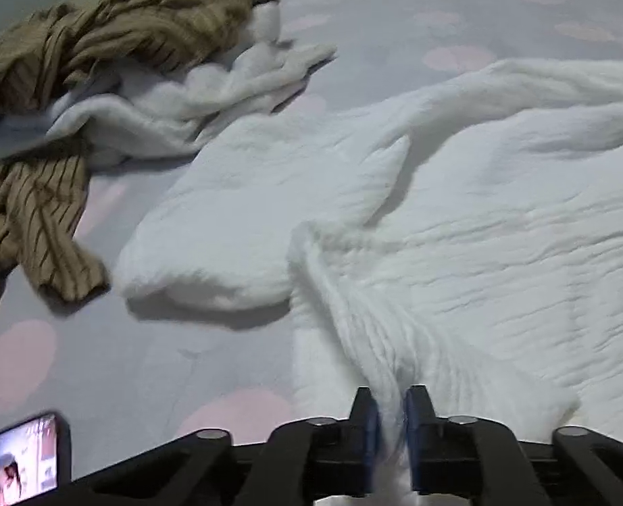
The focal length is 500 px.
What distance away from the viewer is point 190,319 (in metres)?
0.262

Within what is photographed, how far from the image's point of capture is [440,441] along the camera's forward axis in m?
0.098

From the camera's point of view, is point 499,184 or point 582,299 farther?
point 499,184

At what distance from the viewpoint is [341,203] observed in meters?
0.277

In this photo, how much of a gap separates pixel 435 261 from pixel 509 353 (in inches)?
2.46

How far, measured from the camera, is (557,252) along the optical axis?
230 millimetres

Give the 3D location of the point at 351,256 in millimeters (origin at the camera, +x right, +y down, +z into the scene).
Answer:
(20, 2, 253)

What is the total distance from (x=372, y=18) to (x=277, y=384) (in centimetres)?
51.4

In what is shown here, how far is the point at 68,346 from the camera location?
0.900 feet

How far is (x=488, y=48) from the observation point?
0.453 metres

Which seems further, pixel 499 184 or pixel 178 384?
pixel 499 184

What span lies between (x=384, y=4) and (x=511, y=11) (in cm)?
17.5

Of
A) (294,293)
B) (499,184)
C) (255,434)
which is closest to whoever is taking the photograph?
(255,434)

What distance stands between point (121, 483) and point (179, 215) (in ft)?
0.749

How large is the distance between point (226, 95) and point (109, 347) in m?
0.221

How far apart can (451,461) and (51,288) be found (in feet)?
0.915

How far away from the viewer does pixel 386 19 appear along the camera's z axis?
0.570 m

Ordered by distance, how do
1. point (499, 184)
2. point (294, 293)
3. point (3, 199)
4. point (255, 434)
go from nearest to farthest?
point (255, 434)
point (294, 293)
point (499, 184)
point (3, 199)

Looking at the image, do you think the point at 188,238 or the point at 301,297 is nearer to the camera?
the point at 301,297

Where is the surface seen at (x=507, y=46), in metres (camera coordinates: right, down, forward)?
(0.189, -0.211, 0.451)

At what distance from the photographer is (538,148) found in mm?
302

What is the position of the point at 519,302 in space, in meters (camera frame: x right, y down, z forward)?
(0.094, 0.022, 0.215)

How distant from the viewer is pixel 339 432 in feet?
0.343
